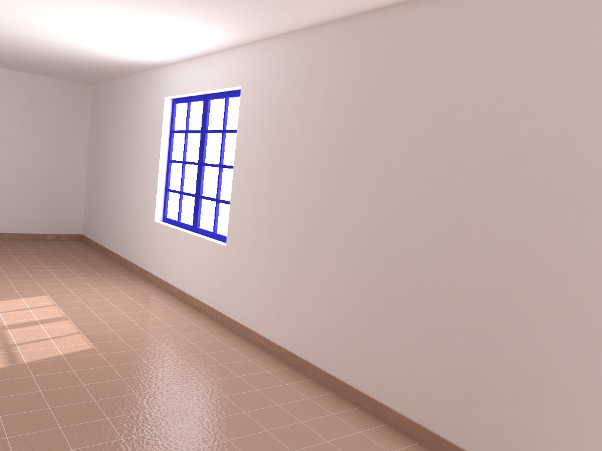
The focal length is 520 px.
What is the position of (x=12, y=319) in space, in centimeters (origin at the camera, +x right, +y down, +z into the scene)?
(-236, 77, 426)

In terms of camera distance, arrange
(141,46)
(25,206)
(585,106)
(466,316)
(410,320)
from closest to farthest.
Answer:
(585,106)
(466,316)
(410,320)
(141,46)
(25,206)

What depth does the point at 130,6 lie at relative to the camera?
3.79 metres

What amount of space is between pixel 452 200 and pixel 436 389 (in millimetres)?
1029

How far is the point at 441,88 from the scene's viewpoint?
2875 millimetres

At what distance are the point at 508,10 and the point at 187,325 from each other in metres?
3.45

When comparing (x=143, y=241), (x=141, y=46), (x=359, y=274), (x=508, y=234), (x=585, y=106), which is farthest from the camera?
(x=143, y=241)

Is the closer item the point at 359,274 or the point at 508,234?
the point at 508,234

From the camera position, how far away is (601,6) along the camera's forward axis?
87.5 inches

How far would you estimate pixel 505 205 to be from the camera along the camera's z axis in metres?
2.55

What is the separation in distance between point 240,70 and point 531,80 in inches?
109

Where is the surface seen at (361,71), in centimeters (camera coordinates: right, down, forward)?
(39, -100, 338)

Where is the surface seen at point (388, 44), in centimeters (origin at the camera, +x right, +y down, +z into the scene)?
(54, -111, 320)

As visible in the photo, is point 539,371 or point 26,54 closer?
point 539,371

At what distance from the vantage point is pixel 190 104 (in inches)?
224

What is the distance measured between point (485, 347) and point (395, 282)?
67cm

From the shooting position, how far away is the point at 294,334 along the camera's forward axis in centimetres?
387

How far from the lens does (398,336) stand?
10.1 ft

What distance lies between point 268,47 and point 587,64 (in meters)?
2.63

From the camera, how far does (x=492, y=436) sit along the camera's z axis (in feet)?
8.42

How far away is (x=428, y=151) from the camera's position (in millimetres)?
2931

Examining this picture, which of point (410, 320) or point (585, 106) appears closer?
point (585, 106)

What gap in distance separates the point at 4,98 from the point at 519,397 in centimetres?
787
